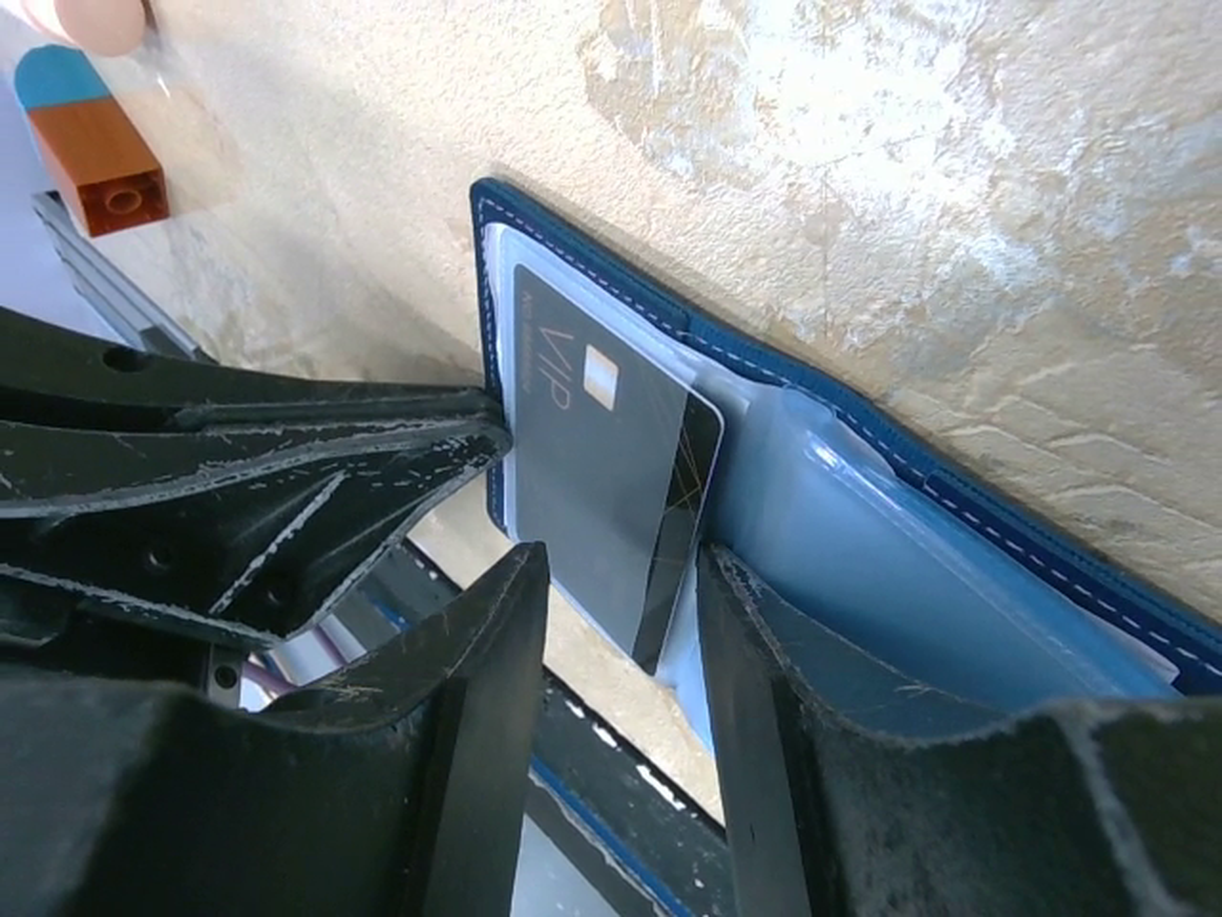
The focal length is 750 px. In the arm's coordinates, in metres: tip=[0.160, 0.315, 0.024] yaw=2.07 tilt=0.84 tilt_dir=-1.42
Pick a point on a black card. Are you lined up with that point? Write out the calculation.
Black card: at (617, 444)
Spot straight below the gripper: (642, 545)
Offset right in the picture ≈ -0.006 m
Offset up in the picture ≈ 0.023 m
Picture right, in the arm's axes = (cos(yaw), sin(yaw)) = (cos(2.07), sin(2.07)) = (-0.479, 0.878)
Picture up, in the arm's axes = (-sin(yaw), cos(yaw)) = (-0.878, -0.479)
Move = offset right × picture right + offset up × picture up = -0.006 × (-0.479, 0.878) + 0.023 × (-0.878, -0.479) = (-0.017, -0.016) m
New position = tip + move = (0.160, 0.315) + (-0.017, -0.016) = (0.143, 0.299) m
Length of the move = √((-0.017)² + (-0.016)²) = 0.023 m
Lined up (within 0.02 m)? 0.023 ≥ 0.02, so no
